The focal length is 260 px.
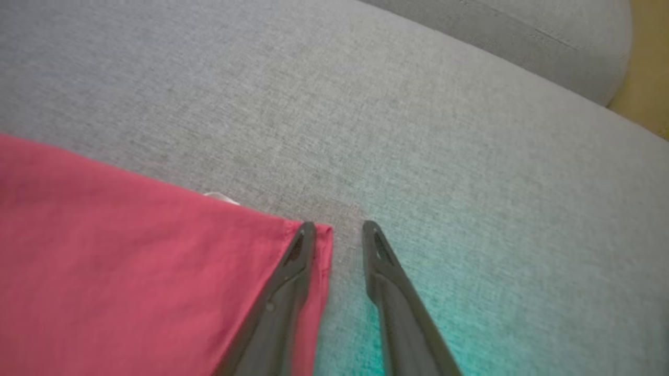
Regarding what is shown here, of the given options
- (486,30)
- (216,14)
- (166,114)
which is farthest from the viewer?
(486,30)

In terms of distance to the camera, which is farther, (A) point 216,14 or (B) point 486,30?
(B) point 486,30

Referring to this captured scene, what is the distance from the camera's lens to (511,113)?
0.433 ft

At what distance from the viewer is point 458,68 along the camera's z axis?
14.2 centimetres

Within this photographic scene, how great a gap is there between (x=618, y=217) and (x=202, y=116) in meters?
0.189

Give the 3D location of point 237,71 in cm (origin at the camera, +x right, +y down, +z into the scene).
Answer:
(-4.6, -6.4, 11.9)

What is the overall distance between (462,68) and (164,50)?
15.4cm

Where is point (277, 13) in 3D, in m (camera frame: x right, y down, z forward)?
(-0.032, -0.109, 0.141)

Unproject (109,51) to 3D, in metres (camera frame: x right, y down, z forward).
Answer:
(-0.105, -0.073, 0.114)

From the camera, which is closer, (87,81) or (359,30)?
(87,81)

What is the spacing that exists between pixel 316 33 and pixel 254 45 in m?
0.035

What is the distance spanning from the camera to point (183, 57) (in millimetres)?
117

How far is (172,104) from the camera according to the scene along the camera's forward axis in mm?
107

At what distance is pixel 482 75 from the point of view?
14.2cm

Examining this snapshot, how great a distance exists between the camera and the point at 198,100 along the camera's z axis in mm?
109

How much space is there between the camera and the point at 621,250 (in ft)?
0.350

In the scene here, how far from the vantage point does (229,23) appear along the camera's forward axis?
13.2 centimetres

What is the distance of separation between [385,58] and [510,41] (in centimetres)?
20.8

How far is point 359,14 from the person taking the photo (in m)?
0.151

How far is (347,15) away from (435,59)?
5.7 cm

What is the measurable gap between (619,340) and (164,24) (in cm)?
24.5

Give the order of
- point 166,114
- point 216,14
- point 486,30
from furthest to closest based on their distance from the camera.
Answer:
point 486,30
point 216,14
point 166,114

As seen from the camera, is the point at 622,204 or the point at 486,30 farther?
the point at 486,30
